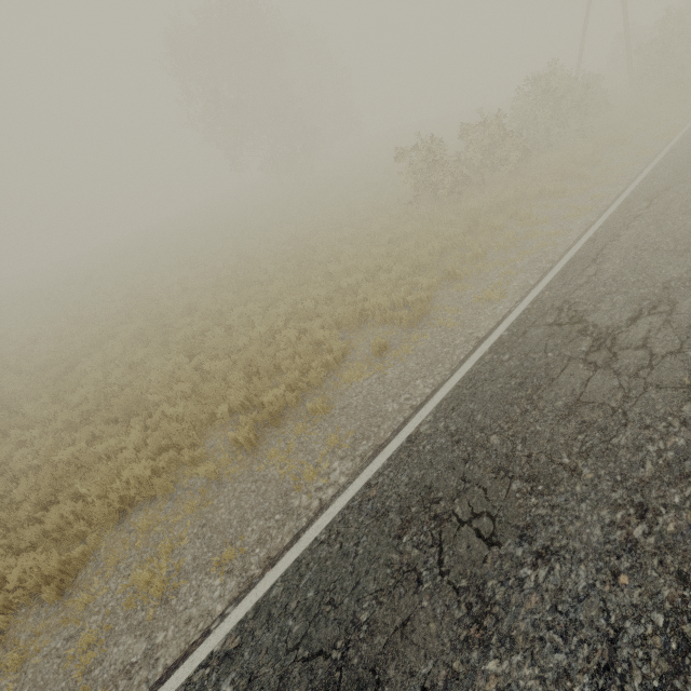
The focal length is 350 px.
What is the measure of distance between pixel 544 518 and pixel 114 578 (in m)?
6.03

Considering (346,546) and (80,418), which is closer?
(346,546)

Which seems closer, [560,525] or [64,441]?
[560,525]

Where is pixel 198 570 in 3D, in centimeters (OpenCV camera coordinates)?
(-208, 318, 488)

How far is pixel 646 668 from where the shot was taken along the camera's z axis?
2.77 metres

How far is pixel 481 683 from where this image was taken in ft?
9.78

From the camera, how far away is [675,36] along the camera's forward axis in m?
18.0

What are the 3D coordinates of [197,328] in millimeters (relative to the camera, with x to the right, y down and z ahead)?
(-4968, -560, 11562)

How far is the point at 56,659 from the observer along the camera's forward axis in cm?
447

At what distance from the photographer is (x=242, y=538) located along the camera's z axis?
16.5 feet

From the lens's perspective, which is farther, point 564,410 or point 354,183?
point 354,183

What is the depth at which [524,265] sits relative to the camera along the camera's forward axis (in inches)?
354

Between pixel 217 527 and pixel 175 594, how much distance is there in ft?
3.04

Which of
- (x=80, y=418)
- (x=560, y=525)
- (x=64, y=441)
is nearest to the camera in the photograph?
(x=560, y=525)

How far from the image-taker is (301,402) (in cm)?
719

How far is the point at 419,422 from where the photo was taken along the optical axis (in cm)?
562

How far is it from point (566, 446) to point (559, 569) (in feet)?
5.09

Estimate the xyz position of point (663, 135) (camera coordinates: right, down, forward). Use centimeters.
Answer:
(1253, -828, 1362)

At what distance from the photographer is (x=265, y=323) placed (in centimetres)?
1020

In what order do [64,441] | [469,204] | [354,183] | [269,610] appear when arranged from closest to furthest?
[269,610] < [64,441] < [469,204] < [354,183]

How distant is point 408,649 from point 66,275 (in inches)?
1359

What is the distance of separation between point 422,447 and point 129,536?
5.05 m

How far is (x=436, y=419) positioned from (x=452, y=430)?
13.7 inches
